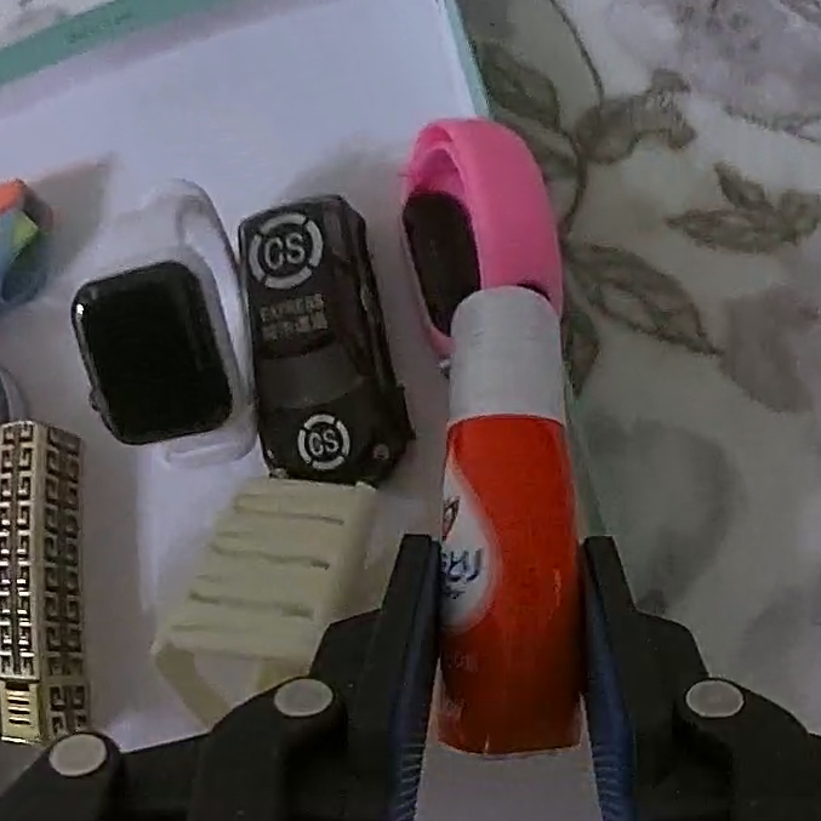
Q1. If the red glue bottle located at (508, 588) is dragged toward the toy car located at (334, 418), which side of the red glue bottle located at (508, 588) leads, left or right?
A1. left

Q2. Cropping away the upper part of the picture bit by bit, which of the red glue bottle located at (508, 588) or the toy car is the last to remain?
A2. the red glue bottle

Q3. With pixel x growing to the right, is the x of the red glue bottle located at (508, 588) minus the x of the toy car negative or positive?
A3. positive

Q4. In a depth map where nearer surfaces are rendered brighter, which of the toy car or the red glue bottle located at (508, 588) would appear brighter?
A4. the red glue bottle

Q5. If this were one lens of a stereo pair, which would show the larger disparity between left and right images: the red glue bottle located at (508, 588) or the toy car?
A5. the red glue bottle

